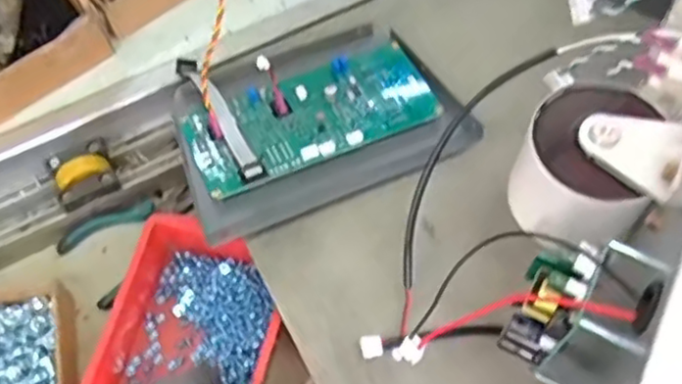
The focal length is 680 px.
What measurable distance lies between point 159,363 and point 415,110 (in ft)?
0.994

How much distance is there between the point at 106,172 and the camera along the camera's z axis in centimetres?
59.7

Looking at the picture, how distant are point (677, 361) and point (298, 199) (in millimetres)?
320

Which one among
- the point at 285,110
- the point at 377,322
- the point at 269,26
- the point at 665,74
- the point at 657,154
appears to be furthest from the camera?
the point at 269,26

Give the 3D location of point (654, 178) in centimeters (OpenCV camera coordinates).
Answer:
(16.3, -0.7, 35.3)

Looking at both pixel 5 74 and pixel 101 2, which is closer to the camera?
pixel 5 74

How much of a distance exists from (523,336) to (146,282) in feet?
1.155

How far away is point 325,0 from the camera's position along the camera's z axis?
63.0 cm

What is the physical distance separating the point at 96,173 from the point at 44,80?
0.089 m

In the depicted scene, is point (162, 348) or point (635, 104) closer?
point (635, 104)

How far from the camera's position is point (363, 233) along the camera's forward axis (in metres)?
0.520

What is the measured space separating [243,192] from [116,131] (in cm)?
18.3

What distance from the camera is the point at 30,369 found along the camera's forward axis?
546mm

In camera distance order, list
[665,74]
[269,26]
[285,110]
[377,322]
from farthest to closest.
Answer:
[269,26], [285,110], [377,322], [665,74]

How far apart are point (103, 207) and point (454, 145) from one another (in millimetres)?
320

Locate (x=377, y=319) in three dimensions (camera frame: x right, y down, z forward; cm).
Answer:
(2.7, 9.4, 50.0)

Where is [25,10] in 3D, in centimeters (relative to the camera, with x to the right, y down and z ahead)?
(-28.5, -16.5, 61.3)

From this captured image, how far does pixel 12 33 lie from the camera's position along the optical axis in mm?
589

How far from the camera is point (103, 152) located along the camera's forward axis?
0.612 m

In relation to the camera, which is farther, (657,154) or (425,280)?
(425,280)

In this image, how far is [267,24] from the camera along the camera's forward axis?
62.5 centimetres

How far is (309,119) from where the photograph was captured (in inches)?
21.61

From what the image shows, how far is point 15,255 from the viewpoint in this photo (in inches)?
24.38
